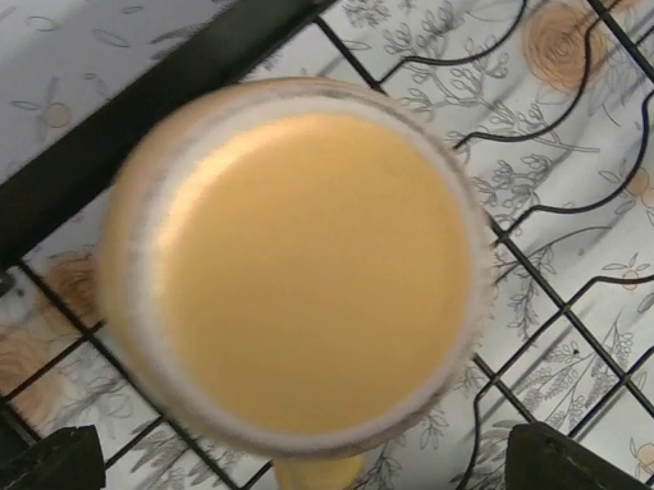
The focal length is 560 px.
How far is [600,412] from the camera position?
0.771 ft

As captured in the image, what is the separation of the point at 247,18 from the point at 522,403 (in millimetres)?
178

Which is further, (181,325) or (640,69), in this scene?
(640,69)

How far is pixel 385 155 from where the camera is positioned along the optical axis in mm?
84

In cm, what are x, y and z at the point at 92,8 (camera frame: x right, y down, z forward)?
(-8.6, -8.7, 19.9)

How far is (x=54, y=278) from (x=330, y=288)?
5.75 inches

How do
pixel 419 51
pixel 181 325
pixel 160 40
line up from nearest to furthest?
pixel 181 325, pixel 160 40, pixel 419 51

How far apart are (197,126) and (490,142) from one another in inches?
6.91

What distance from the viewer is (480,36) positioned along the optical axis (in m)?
0.233

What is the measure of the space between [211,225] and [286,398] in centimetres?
2.7

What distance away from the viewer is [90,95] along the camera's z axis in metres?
0.197

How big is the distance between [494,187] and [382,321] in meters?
0.161

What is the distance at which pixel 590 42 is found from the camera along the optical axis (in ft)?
0.801

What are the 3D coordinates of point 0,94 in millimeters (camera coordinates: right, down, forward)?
(-117, -54, 190)

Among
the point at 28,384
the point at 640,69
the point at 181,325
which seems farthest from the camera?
the point at 640,69

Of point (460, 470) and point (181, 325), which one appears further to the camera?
point (460, 470)

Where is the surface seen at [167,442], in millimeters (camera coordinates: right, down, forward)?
(-58, 72, 196)

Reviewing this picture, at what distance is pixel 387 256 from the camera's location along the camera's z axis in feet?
0.276

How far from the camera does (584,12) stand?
0.244 m

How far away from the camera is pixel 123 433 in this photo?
0.193 meters

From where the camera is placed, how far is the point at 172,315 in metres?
0.076

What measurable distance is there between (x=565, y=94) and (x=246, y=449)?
0.216 metres

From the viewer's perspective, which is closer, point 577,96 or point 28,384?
point 28,384
